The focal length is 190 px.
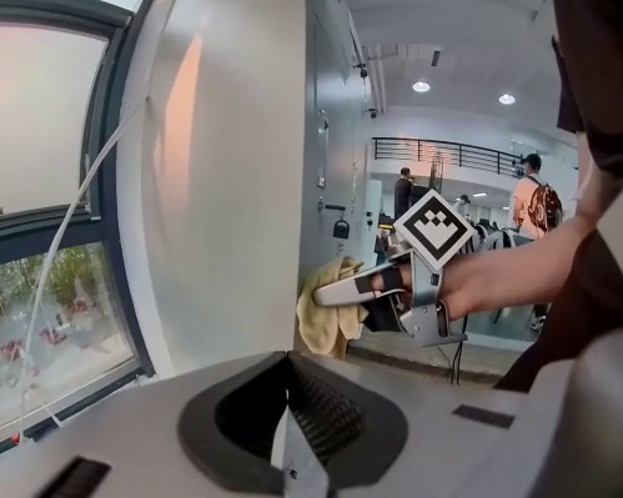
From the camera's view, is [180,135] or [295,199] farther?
[180,135]

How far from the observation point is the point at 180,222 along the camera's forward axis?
0.293m

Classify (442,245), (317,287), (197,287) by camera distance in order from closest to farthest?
1. (442,245)
2. (317,287)
3. (197,287)

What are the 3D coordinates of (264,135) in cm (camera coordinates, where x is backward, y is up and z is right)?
(-20.7, 14.0, -5.4)

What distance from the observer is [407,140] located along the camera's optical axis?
415.6 cm

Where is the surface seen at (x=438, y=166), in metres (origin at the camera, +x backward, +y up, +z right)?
(-3.904, 1.921, 2.993)

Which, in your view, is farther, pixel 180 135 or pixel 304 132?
pixel 180 135

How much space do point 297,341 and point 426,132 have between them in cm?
553.0

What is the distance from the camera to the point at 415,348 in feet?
4.198

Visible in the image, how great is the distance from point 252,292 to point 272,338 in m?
0.076

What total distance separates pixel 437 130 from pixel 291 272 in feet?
18.336

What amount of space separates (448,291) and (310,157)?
0.715ft

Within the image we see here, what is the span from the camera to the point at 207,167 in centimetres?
24.8

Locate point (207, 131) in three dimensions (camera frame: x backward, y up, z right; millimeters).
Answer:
(-238, 185, -153)

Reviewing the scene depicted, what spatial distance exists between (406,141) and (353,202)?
4.963m

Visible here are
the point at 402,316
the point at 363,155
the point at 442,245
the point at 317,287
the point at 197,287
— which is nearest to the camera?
the point at 442,245

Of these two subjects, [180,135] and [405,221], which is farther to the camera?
[180,135]

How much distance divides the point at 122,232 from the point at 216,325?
0.495 m

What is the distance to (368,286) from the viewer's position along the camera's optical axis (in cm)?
21.0

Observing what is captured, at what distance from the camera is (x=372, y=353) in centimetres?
124.8

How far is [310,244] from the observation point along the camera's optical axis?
0.810 ft

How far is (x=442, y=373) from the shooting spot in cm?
107.1

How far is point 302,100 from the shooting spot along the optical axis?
0.184 m
